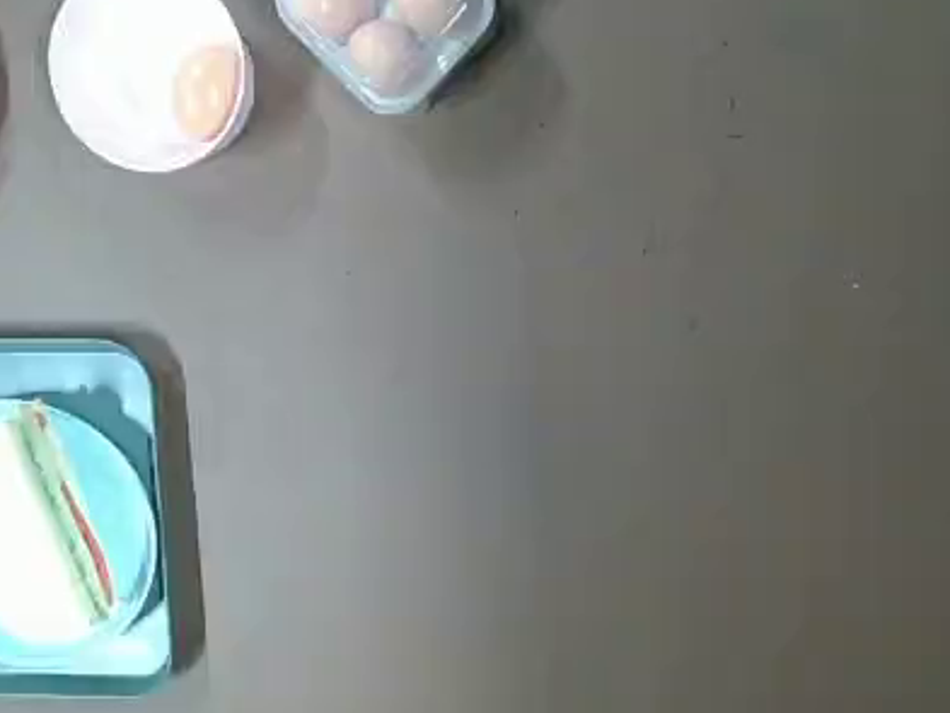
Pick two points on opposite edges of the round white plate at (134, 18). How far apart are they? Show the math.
Actual span ≈ 11.7 cm
Opposite edges: (57, 99), (236, 32)
Span in the image = √((236 − 57)² + (99 − 32)²) = 191 px
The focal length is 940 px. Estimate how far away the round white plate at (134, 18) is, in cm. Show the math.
Distance from the camera = focal length × actual span / span in the image = 940 × 11.7 / 191 = 57.6 cm
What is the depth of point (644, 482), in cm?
61.3
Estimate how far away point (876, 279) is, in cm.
58.2
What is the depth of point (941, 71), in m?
0.558
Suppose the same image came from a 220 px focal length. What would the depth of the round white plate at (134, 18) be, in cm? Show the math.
Distance from the camera = focal length × actual span / span in the image = 220 × 11.7 / 191 = 13.5 cm
